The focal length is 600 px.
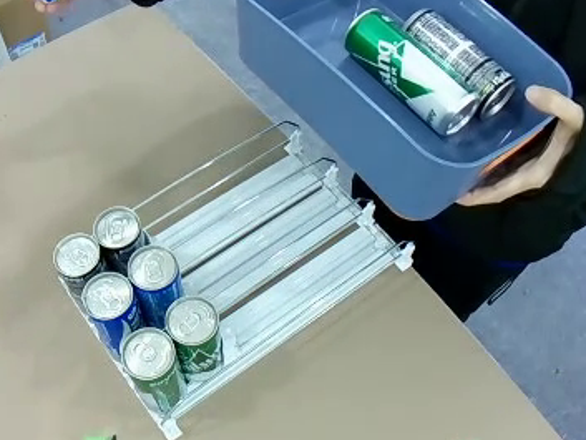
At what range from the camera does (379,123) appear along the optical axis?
1.528 feet

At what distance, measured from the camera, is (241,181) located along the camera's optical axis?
2.691ft

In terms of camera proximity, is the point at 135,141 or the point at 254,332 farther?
the point at 135,141

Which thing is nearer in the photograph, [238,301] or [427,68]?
[427,68]

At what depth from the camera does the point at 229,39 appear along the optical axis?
2238mm

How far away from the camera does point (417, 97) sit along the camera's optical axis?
0.518m

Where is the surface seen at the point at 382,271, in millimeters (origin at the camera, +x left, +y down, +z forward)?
(-115, 65, 760)

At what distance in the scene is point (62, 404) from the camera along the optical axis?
2.100 feet

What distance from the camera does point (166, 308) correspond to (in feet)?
1.980

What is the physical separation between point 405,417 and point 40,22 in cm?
188.2

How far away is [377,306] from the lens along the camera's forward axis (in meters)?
0.734

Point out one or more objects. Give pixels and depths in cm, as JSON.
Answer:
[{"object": "white-based dispenser", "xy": [256, 218], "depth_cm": 78.7}, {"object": "silver-sided can", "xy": [459, 53], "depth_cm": 52.0}, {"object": "green can", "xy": [394, 57], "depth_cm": 52.4}]

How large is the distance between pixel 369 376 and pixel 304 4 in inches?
16.67

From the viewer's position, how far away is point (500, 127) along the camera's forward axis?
21.16 inches

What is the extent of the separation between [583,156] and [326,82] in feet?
0.767

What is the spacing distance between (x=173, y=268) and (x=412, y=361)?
1.021 feet

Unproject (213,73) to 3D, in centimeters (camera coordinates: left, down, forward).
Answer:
(12.4, -23.4, 92.9)

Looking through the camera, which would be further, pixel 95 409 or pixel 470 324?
pixel 470 324
